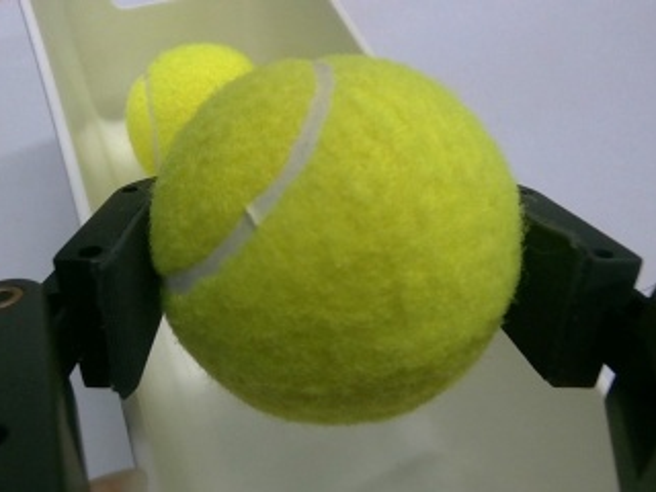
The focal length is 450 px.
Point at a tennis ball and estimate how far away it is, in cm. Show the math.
Pixel: (191, 68)
Endpoints: (132, 141), (219, 46)
Size in pixels = sqrt((219 - 132)^2 + (141 - 46)^2) = 129 px
Actual size: about 5.3 cm
Depth = focal length * actual size / size in pixels = 450 * 5.3 / 129 = 18.5 cm
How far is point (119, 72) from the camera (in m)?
0.22
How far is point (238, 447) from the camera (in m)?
0.17
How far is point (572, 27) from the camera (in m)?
0.31
